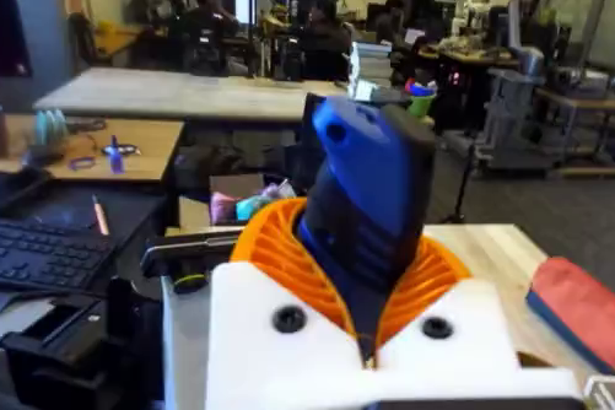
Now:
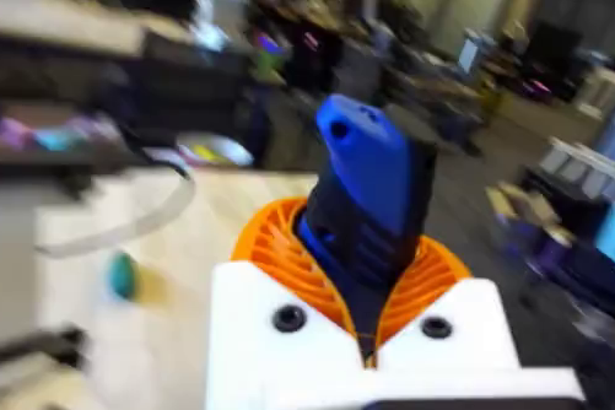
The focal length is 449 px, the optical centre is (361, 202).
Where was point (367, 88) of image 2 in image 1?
[522, 119]
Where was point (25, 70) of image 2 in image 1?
[220, 145]
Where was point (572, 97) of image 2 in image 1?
out of view
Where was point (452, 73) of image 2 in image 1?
out of view
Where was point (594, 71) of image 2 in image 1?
out of view
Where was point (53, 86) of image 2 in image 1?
[240, 155]
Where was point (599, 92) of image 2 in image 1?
out of view
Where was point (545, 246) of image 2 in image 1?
out of view
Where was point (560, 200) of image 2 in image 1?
out of view
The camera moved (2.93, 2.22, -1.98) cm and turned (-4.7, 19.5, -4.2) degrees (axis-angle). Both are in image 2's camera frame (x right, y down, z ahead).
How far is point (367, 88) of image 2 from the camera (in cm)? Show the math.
Match in image 1: (522, 119)
Lens distortion: small
Without the rotation = (522, 119) rotated by (4.7, -19.5, 4.2) degrees = (371, 92)
Disparity in x = 371 − 367 = 4 px, too small to triangulate
Depth ≈ 461.9 cm
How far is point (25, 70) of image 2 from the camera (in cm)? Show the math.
Match in image 1: (220, 145)
Lens distortion: small
Without the rotation = (220, 145) rotated by (4.7, -19.5, 4.2) degrees = (27, 73)
Disparity in y = 73 − 70 = 3 px, too small to triangulate
Depth ≈ 193.6 cm
